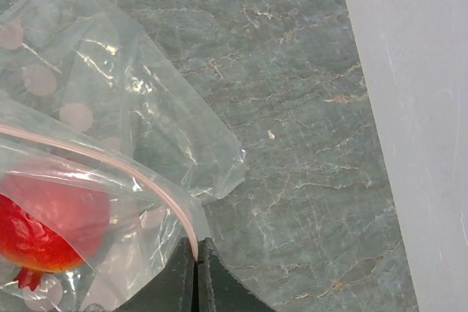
Q1. How big is the sideways gap from the hand to the red fake food at <38, 244>, and which way?
A1. Left 0.097 m

Q2. Compute the distance along the gripper's forward axis from the finger tips to the red fake food at <38, 244>.
A2. 0.044 m

